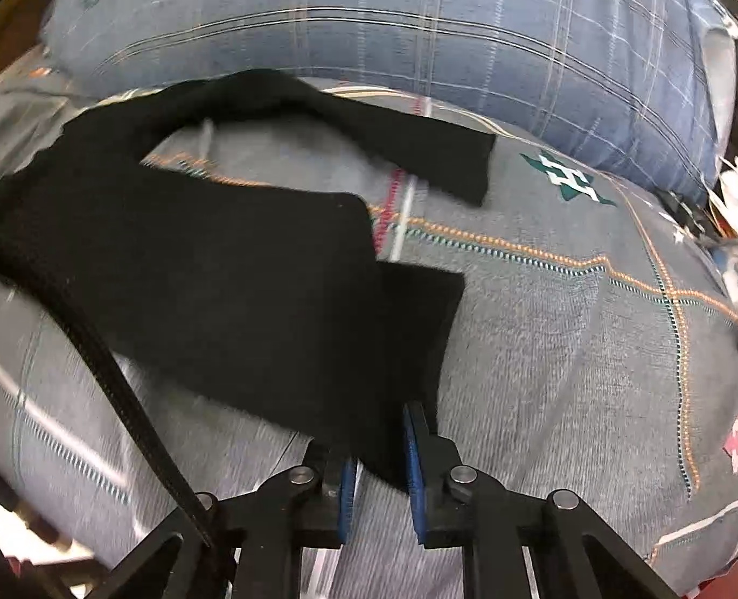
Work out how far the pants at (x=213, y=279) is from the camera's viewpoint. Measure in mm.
Roughly 141 mm.
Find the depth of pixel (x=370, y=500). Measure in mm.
Roughly 117 mm.
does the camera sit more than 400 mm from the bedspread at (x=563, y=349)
No.
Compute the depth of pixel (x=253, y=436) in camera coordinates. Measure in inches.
Roughly 4.9 in.
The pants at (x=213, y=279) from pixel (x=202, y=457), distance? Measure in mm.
Roughly 80 mm.
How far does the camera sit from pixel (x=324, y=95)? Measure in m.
Roughly 0.231 m.
